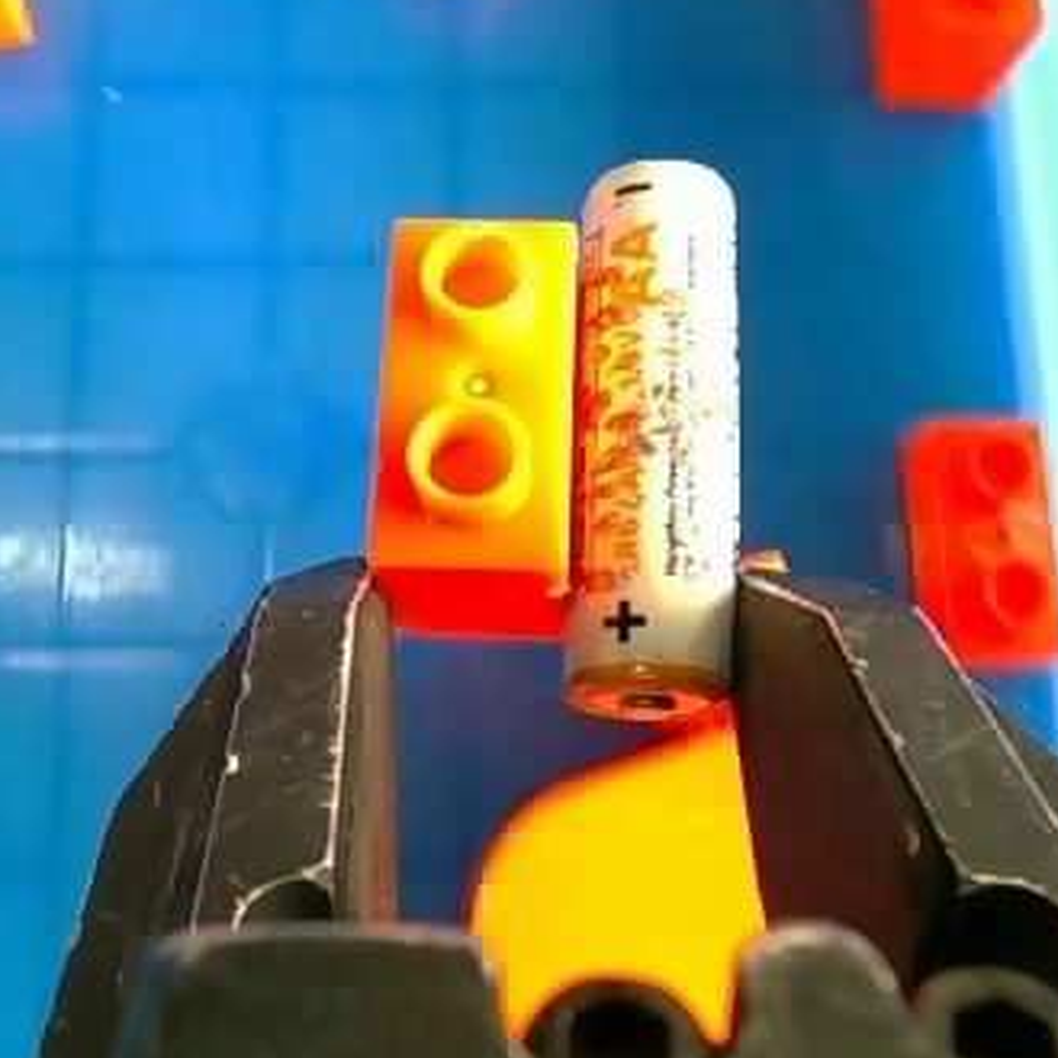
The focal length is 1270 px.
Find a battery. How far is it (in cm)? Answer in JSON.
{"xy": [657, 319], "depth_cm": 10.9}
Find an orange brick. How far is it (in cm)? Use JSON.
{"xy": [477, 326], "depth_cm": 10.2}
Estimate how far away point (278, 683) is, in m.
0.081
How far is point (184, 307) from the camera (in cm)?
16.1
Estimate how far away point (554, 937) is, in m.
0.136
